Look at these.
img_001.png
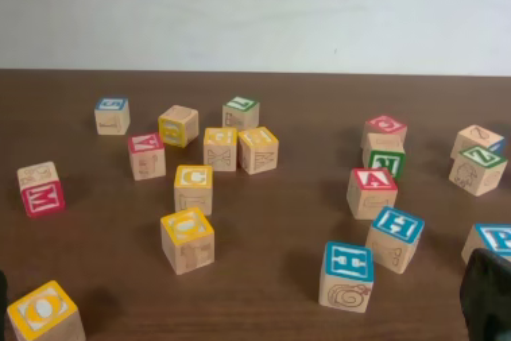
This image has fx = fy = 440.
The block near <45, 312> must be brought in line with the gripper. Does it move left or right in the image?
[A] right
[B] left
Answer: [A]
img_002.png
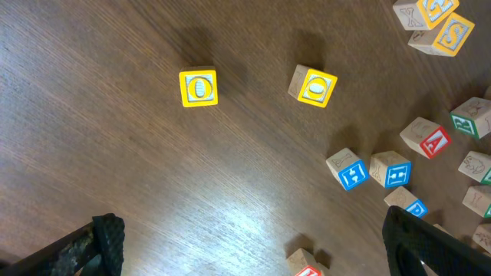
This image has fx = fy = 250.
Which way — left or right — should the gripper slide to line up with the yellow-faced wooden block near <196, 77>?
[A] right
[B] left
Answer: [B]
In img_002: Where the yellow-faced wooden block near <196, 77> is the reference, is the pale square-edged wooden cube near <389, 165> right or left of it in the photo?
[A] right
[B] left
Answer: [A]
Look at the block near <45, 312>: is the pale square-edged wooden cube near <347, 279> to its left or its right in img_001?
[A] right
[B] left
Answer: [A]
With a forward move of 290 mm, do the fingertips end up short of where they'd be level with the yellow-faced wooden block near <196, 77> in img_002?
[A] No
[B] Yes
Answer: [A]
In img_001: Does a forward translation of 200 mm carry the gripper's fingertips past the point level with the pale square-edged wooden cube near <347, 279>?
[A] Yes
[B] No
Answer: [A]
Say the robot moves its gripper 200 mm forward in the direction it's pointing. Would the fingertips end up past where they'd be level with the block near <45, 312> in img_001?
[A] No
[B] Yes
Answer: [B]
